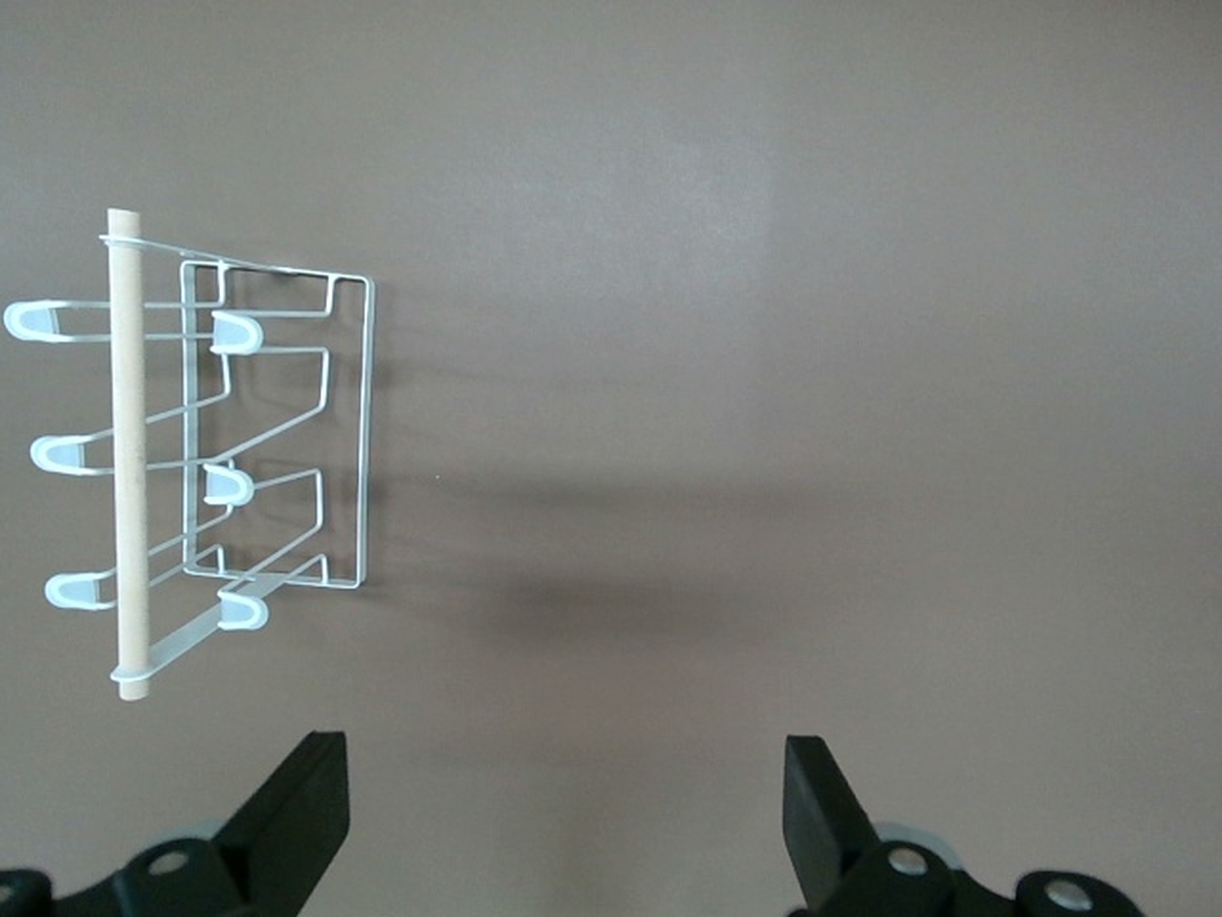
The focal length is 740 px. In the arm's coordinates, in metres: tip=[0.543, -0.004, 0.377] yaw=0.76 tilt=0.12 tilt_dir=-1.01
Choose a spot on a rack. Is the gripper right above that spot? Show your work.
Rack: at (222, 333)
Spot straight below the gripper: (615, 442)
Error right in the picture ≈ -0.193 m
Error up in the picture ≈ 0.088 m
Picture right, in the arm's axes = (cos(yaw), sin(yaw)) = (cos(0.76), sin(0.76)) = (0.725, 0.689)
Picture up, in the arm's axes = (-sin(yaw), cos(yaw)) = (-0.689, 0.725)
Move = error right · picture right + error up · picture up = -0.193 · (0.725, 0.689) + 0.088 · (-0.689, 0.725) = (-0.201, -0.069) m
Goal = tip + move = (0.543, -0.004) + (-0.201, -0.069) = (0.342, -0.073) m
Distance to move = √((-0.201)² + (-0.069)²) = 0.213 m
Lined up (within 0.02 m)? 0.213 ≥ 0.02, so no
